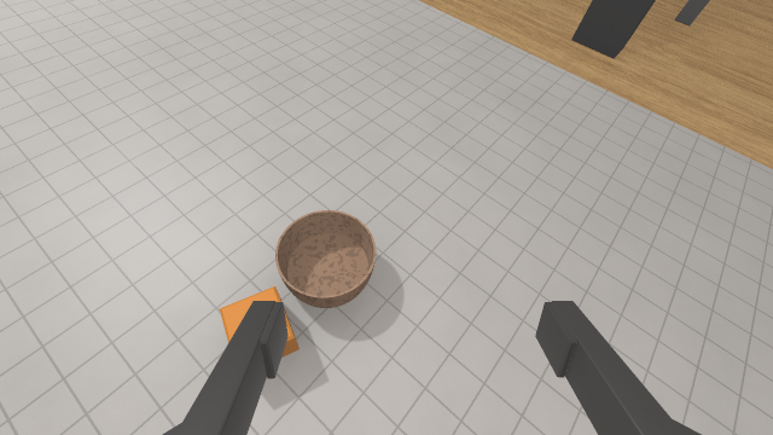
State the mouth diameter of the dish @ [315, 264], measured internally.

around 5.3 centimetres

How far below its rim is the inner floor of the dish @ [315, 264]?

around 2.1 centimetres

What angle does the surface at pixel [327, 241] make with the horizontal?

around 0 degrees

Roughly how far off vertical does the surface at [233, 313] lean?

around 90 degrees

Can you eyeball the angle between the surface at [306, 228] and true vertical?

around 6 degrees

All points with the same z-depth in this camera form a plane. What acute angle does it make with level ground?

around 35 degrees

